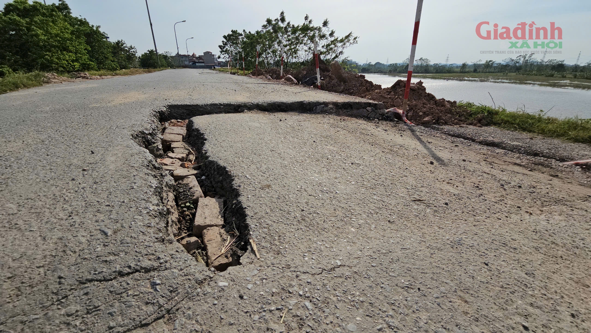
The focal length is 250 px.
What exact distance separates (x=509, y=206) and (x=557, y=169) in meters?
1.37

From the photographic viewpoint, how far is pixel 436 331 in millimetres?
1069

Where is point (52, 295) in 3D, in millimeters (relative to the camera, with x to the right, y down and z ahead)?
(-1051, 560, 1097)

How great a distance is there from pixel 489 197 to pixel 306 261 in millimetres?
1821

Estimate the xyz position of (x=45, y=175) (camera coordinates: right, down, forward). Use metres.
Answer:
(-1.98, 0.07, 2.01)

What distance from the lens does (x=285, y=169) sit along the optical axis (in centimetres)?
250

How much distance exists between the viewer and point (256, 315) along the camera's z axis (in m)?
1.12

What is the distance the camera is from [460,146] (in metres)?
3.58

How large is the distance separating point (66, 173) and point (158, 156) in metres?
0.97

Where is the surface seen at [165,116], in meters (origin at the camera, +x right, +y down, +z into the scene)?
(-2.16, -0.84, 4.21)

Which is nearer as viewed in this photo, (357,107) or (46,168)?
(46,168)

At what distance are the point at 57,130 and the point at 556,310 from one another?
4.61 metres

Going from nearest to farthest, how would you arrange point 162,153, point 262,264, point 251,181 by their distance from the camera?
point 262,264 → point 251,181 → point 162,153

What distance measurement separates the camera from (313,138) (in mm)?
3494

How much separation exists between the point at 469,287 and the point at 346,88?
680 centimetres

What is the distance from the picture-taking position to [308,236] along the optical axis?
165 centimetres

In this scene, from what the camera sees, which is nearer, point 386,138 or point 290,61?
point 386,138

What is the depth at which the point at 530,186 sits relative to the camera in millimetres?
2410

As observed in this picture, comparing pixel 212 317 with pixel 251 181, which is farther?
pixel 251 181

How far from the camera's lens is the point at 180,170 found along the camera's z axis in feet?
8.69

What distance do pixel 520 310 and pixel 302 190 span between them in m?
1.46

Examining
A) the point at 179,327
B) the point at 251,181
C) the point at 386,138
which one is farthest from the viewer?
the point at 386,138

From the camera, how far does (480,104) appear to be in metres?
5.10
